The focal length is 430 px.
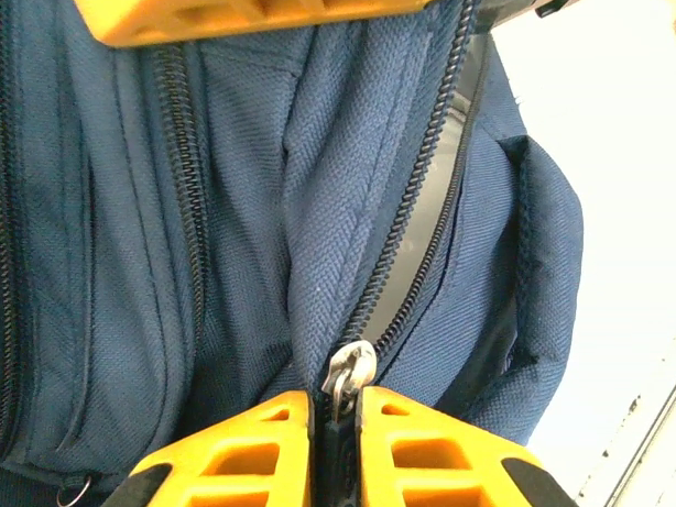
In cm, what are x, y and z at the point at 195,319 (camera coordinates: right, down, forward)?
(-3.8, 1.8, 11.5)

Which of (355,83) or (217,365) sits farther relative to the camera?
(217,365)

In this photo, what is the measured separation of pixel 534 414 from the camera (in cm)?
11.7

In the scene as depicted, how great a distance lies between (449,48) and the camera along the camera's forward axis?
76 millimetres

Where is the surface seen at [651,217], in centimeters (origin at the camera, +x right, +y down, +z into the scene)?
(25.4, -2.9, 35.0)

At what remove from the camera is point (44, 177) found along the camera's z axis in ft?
0.343

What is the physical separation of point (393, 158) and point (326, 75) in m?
0.020

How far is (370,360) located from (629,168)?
37.9 centimetres

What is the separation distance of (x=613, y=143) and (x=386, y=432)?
40.0cm

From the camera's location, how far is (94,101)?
0.305 feet

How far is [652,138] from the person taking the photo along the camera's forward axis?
379 mm

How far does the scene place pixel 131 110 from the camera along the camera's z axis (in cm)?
9.3

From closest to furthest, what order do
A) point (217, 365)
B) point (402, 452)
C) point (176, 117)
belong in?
point (402, 452) < point (176, 117) < point (217, 365)

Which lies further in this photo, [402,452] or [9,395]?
[9,395]

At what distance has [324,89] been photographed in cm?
8.2

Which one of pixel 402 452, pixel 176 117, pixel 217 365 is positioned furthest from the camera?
pixel 217 365

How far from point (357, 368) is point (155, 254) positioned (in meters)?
0.057

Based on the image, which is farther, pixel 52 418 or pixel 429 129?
pixel 52 418

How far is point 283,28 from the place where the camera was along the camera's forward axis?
0.255 feet

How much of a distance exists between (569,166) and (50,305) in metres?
0.377

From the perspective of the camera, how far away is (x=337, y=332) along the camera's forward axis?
0.281ft

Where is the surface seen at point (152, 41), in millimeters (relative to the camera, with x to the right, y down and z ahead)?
(-34, -39, 77)
